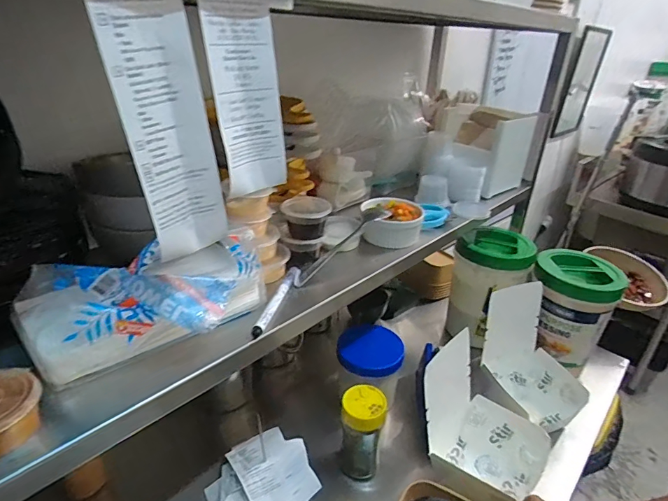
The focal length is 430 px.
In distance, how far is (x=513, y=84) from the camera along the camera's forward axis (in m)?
1.381

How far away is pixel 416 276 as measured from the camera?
1063mm

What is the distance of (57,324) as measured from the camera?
1.191 feet

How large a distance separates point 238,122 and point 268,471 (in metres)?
0.499

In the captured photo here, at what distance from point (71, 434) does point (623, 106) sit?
1.833 m

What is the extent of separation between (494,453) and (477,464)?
0.033 meters

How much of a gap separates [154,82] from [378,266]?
416mm

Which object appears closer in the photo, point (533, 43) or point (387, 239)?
point (387, 239)

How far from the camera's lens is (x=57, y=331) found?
36.1 centimetres

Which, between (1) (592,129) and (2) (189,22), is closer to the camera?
(2) (189,22)

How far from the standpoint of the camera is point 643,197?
1.678 metres

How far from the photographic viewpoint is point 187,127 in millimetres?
304

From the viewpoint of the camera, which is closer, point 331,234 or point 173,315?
point 173,315

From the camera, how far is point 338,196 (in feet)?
2.372

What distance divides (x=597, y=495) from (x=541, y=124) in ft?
4.589

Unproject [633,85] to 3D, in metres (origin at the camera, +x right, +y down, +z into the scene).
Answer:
(1.463, -0.804, 2.006)

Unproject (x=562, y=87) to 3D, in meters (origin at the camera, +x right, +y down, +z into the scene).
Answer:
(0.843, -0.601, 1.532)

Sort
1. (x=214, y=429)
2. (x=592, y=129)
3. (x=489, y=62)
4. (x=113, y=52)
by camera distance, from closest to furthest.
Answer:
1. (x=113, y=52)
2. (x=214, y=429)
3. (x=489, y=62)
4. (x=592, y=129)

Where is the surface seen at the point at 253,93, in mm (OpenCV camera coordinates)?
(-61, -119, 328)

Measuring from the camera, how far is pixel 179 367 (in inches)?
17.77

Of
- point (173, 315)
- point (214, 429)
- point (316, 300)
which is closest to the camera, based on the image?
point (173, 315)

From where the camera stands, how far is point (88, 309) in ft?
1.188

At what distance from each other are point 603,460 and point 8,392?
128.0 cm
